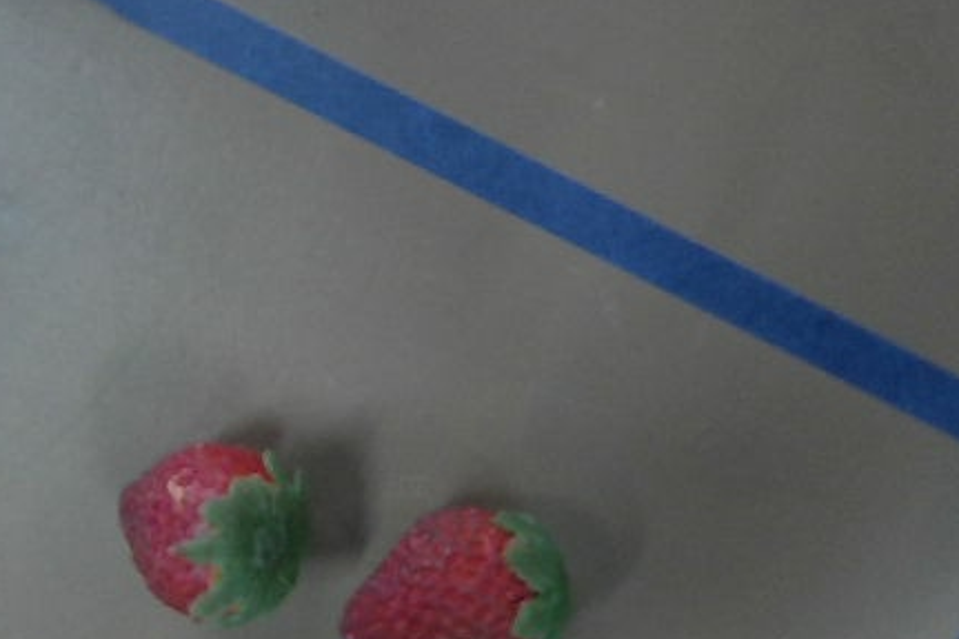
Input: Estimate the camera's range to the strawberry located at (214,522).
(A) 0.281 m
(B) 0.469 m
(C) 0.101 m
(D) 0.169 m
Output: D
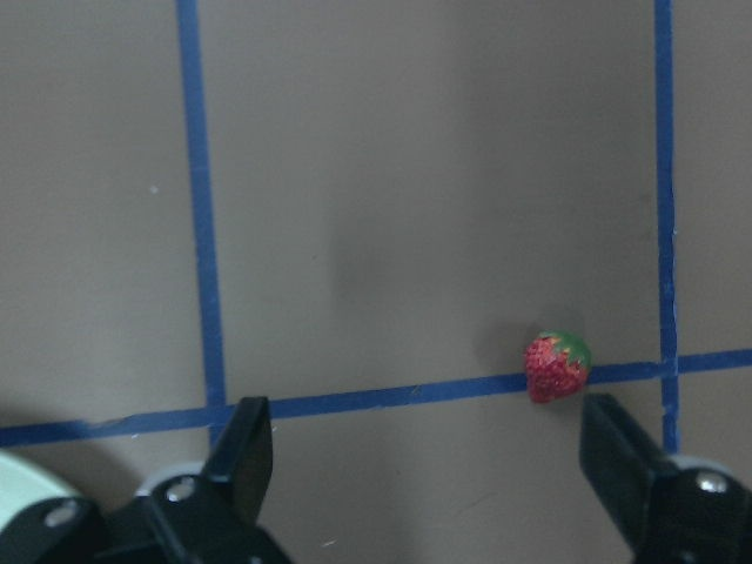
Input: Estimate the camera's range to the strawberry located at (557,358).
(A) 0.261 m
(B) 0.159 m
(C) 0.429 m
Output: A
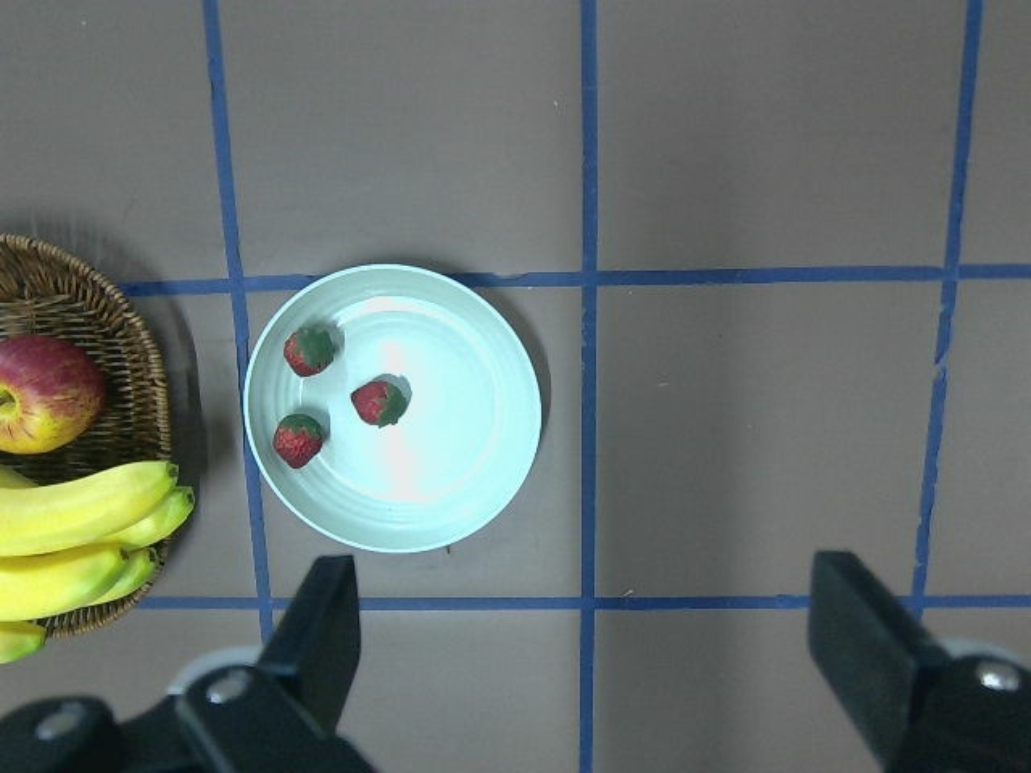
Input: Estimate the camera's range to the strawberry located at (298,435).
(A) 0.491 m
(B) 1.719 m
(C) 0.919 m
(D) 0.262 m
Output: A
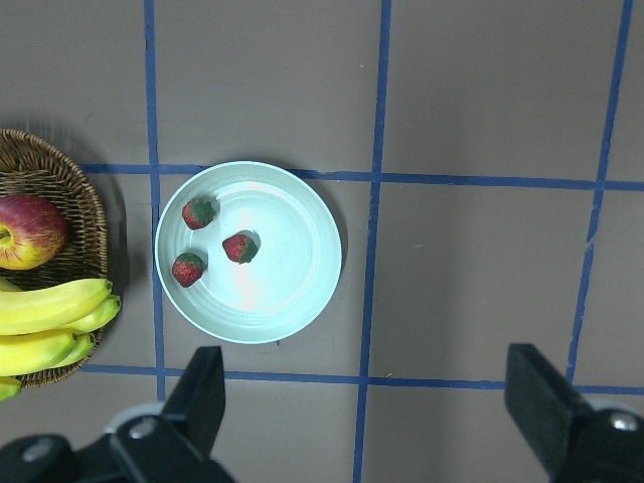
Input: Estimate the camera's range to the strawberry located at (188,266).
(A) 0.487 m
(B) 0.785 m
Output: A
